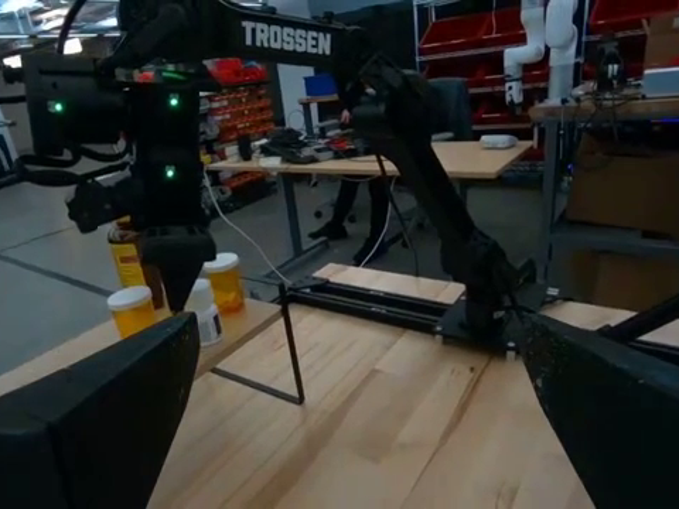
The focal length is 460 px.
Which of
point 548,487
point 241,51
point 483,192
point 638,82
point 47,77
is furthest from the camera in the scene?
point 483,192

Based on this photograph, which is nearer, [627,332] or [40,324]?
[627,332]

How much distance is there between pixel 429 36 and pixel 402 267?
2.990m

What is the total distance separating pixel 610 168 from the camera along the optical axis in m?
2.137

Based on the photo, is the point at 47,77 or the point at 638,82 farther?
the point at 638,82

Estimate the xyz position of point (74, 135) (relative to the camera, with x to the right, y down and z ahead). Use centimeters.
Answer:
(-20.0, -9.0, 33.9)

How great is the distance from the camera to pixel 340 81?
51.0cm

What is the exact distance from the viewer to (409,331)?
30.06 inches

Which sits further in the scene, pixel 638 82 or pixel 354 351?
pixel 638 82

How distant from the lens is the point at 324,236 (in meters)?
3.518

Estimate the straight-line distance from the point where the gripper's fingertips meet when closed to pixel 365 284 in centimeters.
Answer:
83.2

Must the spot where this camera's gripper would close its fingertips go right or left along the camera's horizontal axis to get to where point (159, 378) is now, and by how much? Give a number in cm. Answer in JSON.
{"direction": "left", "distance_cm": 4.0}

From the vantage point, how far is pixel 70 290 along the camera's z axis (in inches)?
126.22

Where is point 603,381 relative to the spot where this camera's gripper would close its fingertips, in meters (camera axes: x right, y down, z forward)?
(0.040, 0.002, -0.028)

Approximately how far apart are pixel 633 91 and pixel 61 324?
10.930ft

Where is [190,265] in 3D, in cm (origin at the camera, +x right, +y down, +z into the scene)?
(-12.0, 0.9, 36.5)

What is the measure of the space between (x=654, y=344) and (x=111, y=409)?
0.754m

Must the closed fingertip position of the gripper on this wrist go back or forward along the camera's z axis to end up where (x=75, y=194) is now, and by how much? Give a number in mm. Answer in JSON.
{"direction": "forward", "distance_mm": 252}

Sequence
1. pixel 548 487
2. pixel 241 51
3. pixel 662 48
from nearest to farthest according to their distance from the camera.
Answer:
1. pixel 241 51
2. pixel 548 487
3. pixel 662 48

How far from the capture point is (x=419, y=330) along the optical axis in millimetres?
762

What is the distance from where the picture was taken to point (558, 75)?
2.147 metres

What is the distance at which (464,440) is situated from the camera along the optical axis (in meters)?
0.529

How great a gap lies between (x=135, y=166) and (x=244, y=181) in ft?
14.003

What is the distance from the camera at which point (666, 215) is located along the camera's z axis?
209.7 cm

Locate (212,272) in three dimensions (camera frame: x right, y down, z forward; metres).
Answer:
(-0.151, 0.021, 0.540)

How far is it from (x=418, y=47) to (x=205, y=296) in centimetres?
496.7
